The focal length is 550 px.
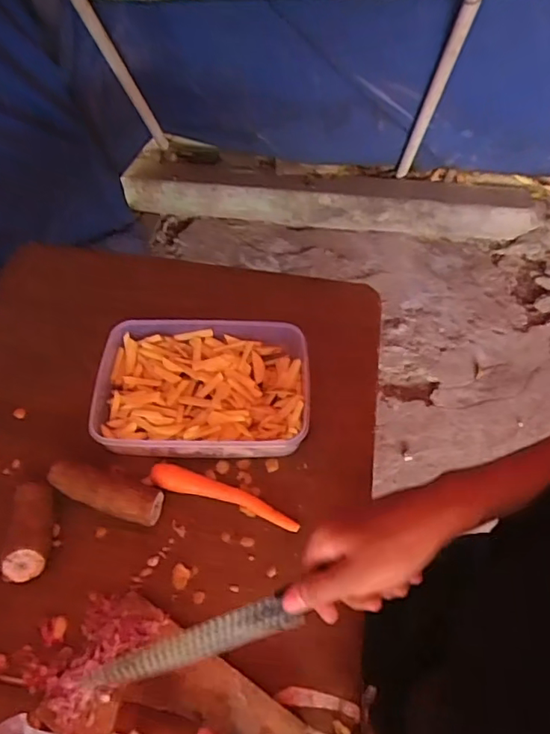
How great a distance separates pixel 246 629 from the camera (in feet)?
1.39

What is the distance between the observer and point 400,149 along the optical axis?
205.5 centimetres

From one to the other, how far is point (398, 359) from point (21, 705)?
1465mm

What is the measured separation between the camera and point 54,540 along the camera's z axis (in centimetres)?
63.5

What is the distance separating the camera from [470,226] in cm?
213.3

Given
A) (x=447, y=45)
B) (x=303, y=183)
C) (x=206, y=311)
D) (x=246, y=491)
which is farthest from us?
(x=303, y=183)

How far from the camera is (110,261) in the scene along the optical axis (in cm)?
88.7

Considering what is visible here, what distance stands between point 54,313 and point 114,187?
109.4 cm

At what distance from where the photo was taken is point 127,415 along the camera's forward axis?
714 mm

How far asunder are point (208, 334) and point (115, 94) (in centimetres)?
122.4

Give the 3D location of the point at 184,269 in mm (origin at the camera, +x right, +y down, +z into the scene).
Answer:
(-145, -157, 894)

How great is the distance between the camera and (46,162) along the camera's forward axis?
1.55m

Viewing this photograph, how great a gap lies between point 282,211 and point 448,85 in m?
0.75

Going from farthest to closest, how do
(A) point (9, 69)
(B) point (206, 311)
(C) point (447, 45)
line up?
1. (C) point (447, 45)
2. (A) point (9, 69)
3. (B) point (206, 311)

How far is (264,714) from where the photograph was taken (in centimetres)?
53.0

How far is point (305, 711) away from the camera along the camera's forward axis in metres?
0.55

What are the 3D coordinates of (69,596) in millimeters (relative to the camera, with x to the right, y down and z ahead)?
(-225, 252, 607)

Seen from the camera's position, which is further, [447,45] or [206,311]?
[447,45]

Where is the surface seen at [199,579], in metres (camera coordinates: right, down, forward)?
(-0.083, 0.236, 0.615)

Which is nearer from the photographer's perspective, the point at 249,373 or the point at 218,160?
the point at 249,373

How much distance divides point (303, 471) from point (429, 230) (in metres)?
1.68

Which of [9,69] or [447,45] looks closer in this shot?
[9,69]

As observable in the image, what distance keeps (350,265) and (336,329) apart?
131.6 cm
